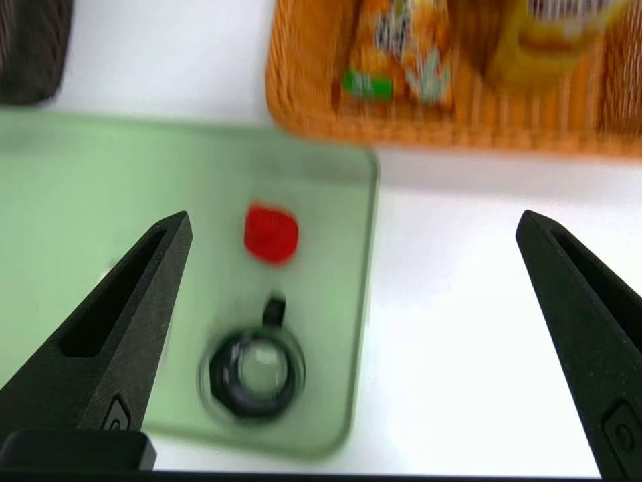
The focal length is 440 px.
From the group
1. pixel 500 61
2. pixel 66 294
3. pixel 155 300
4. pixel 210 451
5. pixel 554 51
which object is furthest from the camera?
pixel 66 294

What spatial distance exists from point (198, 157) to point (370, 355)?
230mm

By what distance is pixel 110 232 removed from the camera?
39.0 centimetres

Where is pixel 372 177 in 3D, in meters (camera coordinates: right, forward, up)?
(0.044, 0.376, 0.055)

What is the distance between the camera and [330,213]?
1.229 ft

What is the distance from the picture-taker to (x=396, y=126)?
0.966 feet

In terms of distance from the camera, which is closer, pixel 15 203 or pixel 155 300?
pixel 155 300

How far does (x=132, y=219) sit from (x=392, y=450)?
0.30 metres

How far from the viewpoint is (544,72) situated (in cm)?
31.8

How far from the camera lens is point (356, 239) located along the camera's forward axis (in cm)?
36.9

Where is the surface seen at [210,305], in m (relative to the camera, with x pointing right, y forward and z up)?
(-0.095, 0.371, -0.055)

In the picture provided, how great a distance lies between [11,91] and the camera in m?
0.35

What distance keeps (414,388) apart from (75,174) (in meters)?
0.36

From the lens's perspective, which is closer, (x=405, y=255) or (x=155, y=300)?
(x=155, y=300)

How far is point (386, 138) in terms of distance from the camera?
0.971 feet

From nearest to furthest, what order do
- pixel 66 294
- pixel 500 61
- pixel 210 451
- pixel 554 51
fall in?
pixel 554 51 → pixel 500 61 → pixel 210 451 → pixel 66 294

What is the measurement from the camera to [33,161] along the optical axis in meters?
0.41

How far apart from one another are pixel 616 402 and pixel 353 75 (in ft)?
1.00

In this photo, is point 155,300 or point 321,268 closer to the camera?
point 155,300

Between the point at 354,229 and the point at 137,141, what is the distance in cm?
21.9

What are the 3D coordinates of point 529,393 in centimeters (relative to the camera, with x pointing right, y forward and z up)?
(16.3, 33.8, -11.9)

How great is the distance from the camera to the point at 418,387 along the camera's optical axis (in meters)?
0.35

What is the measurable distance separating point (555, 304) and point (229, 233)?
0.31 m
